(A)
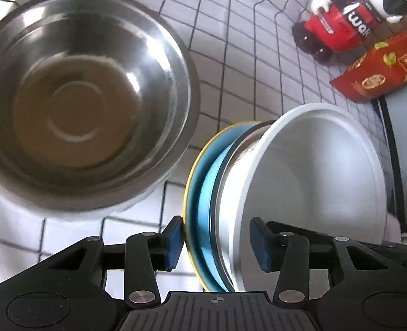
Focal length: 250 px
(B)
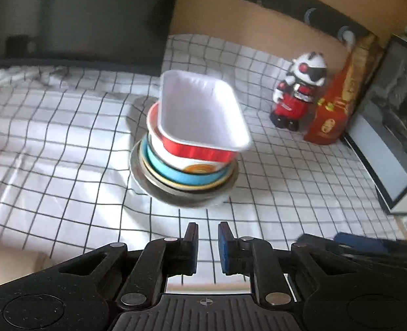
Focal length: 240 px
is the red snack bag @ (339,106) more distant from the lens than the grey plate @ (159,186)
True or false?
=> true
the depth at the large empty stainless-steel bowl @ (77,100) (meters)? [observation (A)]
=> 0.188 m
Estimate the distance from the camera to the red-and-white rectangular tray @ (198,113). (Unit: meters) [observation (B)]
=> 0.383 m
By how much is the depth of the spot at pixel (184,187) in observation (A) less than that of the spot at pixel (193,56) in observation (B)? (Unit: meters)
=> 0.388 m
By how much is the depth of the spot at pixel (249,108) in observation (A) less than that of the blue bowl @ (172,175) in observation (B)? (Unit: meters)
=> 0.052 m
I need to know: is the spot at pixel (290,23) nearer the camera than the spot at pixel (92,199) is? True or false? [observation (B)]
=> false
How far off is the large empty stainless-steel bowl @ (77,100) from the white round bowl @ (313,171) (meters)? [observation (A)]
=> 0.193 m
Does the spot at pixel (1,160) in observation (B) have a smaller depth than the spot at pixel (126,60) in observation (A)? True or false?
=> false
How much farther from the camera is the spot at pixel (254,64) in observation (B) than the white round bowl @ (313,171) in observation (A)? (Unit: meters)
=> 0.513 m
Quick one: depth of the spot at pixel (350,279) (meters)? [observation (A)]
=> 0.060 m
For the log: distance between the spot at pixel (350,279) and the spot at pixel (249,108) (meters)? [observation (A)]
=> 0.254 m
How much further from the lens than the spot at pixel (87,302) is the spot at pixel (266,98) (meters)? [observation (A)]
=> 0.258 m
